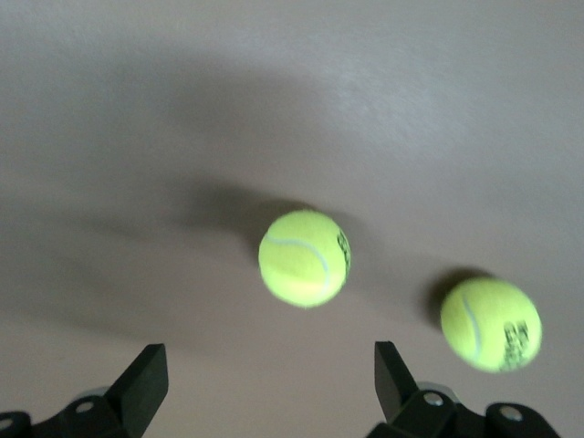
The Euclidean distance from the gripper fingertips to the tennis ball located at (305, 251) is 8.3 centimeters.
